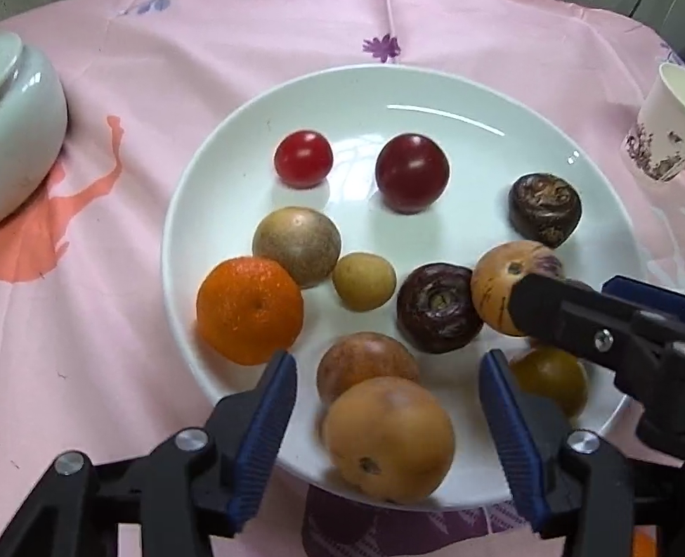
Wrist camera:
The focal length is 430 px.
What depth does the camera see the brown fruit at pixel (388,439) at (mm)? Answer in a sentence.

The range from the camera to the brown fruit at pixel (388,439) is 124 millimeters.

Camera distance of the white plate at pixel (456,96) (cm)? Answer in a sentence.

The white plate at pixel (456,96) appears at a camera distance of 26.1 centimeters.

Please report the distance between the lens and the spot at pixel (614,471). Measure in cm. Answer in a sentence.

In this image, the depth of the spot at pixel (614,471) is roughly 6.2 centimeters.

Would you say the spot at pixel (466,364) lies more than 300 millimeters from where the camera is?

nope

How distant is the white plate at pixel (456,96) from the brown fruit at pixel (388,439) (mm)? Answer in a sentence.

The brown fruit at pixel (388,439) and the white plate at pixel (456,96) sit about 226 millimeters from each other.

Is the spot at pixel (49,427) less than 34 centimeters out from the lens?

yep

